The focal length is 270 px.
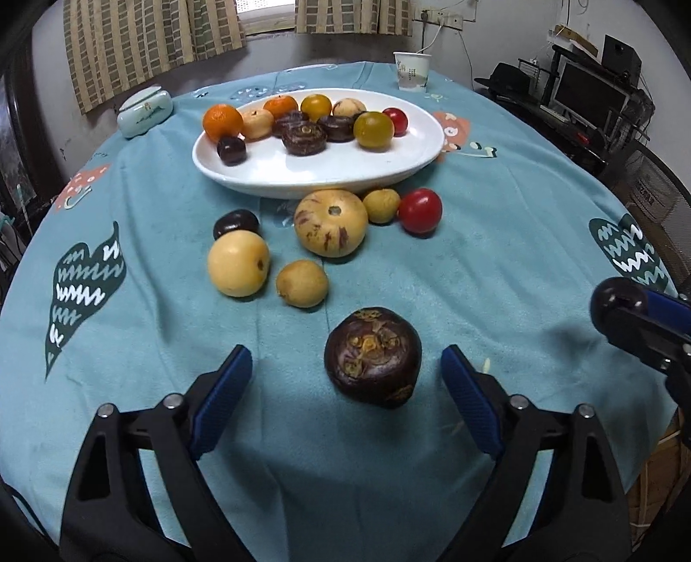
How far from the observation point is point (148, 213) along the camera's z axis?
20.2cm

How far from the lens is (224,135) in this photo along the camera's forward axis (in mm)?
223

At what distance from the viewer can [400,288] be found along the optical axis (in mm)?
154

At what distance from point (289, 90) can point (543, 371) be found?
568 millimetres

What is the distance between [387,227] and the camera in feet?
0.607

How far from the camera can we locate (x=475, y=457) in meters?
0.093

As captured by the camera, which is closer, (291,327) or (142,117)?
(291,327)

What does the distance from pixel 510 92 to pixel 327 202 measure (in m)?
1.232

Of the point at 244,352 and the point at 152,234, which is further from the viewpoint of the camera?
the point at 152,234

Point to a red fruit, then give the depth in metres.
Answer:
(420, 211), 0.164 metres

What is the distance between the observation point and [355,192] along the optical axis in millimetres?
178

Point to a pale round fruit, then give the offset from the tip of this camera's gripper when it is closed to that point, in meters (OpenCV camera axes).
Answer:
(239, 263), offset (-0.057, -0.041, 0.004)

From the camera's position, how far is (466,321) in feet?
0.458

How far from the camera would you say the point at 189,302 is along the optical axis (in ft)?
0.480

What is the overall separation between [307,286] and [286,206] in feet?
0.301

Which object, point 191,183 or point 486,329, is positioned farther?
point 191,183

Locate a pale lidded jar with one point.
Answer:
(146, 111)

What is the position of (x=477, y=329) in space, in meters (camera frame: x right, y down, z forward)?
(0.075, 0.032, 0.136)

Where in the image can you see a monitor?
[592, 93]

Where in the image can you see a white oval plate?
[346,173]

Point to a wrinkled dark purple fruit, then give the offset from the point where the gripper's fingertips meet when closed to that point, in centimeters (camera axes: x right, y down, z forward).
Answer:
(372,357), offset (1.2, 0.0, -2.4)

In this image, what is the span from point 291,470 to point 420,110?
0.344 metres

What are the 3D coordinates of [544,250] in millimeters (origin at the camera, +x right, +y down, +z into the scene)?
(161, -19, 170)
